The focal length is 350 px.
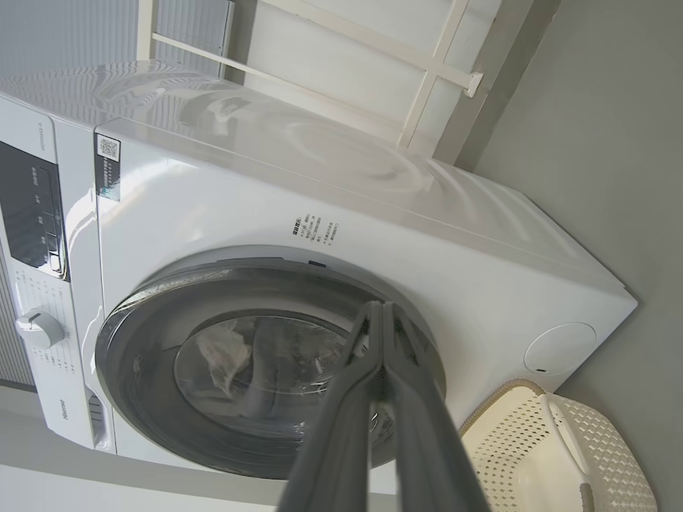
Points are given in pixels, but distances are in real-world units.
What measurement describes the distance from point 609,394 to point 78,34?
4.927 feet

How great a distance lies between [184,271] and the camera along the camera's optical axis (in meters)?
0.386

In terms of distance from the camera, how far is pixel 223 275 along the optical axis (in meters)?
0.377

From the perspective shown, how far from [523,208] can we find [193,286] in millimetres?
567

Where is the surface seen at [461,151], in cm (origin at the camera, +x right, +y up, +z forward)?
(36.0, 31.3, 101.6)

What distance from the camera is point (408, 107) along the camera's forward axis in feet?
3.499

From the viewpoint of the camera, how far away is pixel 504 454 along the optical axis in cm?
55.2

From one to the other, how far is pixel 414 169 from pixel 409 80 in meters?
0.588

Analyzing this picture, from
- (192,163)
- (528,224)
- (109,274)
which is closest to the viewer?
(192,163)

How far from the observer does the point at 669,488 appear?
34.8cm

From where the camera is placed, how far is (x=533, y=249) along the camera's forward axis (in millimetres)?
453

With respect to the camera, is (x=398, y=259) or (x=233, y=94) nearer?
(x=398, y=259)

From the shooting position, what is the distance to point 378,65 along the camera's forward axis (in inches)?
39.80

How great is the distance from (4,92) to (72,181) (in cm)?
10.0

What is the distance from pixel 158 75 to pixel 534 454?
2.766 feet

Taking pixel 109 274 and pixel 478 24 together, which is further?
pixel 478 24

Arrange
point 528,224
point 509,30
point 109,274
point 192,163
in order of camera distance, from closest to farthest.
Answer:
point 192,163 < point 109,274 < point 528,224 < point 509,30

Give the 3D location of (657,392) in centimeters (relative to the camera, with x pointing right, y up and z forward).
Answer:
(39.4, -17.1, 39.3)

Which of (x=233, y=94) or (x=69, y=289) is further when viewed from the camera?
(x=233, y=94)

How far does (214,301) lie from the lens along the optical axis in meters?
0.410

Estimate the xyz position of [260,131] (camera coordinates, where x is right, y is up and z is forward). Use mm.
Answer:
(-108, 167, 476)

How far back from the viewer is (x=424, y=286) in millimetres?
418

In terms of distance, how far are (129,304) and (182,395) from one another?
0.211m
